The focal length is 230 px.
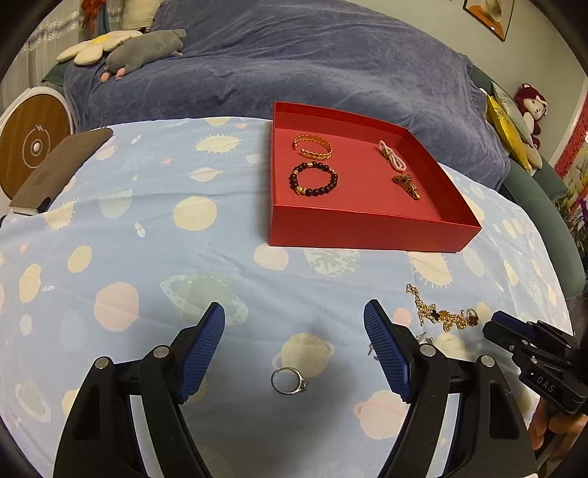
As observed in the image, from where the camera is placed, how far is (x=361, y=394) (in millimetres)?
135

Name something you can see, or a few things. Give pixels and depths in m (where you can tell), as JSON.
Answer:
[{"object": "blue throw", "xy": [294, 66], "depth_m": 0.685}, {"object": "dark bead bracelet", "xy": [314, 179]}, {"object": "red tray", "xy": [367, 231], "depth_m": 0.192}, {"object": "gold bangle", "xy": [312, 146]}, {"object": "brown flat case", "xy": [62, 165]}, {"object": "silver ring", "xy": [289, 380]}]

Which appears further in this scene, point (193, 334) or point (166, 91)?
point (166, 91)

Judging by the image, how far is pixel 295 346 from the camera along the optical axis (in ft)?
0.50

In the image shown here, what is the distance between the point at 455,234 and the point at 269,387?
0.763 feet

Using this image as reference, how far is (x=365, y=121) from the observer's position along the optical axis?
32.8 centimetres

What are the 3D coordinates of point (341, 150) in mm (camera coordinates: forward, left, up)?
(325, -71, 150)

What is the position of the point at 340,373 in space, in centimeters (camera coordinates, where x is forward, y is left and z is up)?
(14.4, -3.2, -9.1)

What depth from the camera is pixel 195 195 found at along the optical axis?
0.22 meters

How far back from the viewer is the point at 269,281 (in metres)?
0.18

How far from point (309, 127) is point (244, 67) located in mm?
593

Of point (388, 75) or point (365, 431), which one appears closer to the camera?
point (365, 431)

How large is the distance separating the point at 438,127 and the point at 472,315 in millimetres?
851

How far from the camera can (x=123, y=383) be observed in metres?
0.05

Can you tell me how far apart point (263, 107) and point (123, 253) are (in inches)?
27.39

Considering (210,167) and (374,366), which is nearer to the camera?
(374,366)

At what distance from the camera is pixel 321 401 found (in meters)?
0.13

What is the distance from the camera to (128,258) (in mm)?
163
